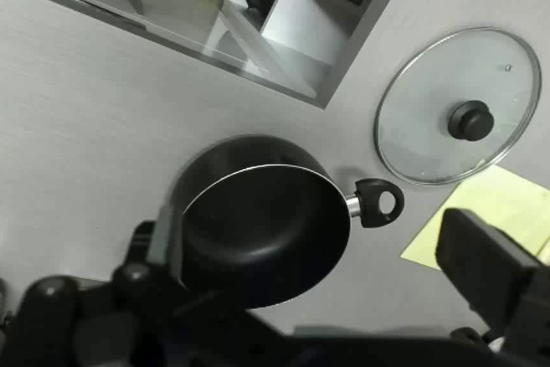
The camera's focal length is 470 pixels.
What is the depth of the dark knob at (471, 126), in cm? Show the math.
Physical size ~ 5.6 cm
Edges: (471, 101), (471, 141)
Size in pixels = 141 - 101 = 40 px
Depth = focal length * physical size / size in pixels = 470 * 5.6 / 40 = 65.8 cm
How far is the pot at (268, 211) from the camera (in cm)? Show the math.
Physical size ~ 25.9 cm
Edges: (173, 188), (341, 255)
Size in pixels = sqrt((341 - 173)**2 + (255 - 188)**2) = 181 px
Depth = focal length * physical size / size in pixels = 470 * 25.9 / 181 = 67.3 cm
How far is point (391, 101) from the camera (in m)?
0.661
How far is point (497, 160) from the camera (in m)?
0.750
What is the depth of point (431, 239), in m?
0.816
